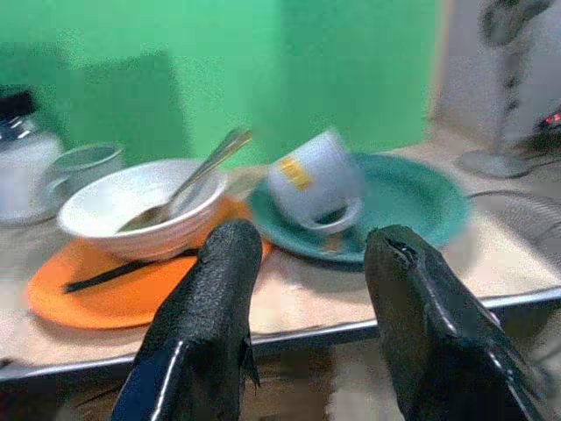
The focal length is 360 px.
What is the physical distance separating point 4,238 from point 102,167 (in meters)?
0.152

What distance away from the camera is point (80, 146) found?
50.7 cm

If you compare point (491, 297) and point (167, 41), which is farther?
point (167, 41)

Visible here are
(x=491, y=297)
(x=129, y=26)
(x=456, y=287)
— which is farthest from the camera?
(x=129, y=26)

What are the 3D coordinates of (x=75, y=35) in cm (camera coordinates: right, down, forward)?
(-26.2, -22.4, 44.6)

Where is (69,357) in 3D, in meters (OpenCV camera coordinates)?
(-0.160, 0.109, 0.265)

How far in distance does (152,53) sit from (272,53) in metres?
0.158

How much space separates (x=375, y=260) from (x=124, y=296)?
0.283 m

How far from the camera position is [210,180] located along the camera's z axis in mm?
379

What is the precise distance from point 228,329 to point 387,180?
1.352ft

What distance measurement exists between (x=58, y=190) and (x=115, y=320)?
0.220m

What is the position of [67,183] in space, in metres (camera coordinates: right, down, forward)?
(-0.250, -0.033, 0.409)

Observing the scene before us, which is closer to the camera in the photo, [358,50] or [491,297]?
[491,297]

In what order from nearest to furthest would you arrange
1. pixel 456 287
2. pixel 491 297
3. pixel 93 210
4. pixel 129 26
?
pixel 456 287, pixel 491 297, pixel 93 210, pixel 129 26

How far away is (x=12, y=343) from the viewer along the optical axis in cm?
28.1

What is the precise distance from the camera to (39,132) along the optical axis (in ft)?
1.464

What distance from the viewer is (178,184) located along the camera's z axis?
0.402 m

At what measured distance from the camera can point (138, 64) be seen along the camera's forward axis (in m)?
0.470

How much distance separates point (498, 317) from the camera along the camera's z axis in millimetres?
291

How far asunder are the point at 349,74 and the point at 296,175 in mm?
249

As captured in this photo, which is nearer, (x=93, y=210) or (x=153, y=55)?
(x=93, y=210)

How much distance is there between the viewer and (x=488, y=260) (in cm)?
32.5

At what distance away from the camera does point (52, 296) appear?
1.017ft
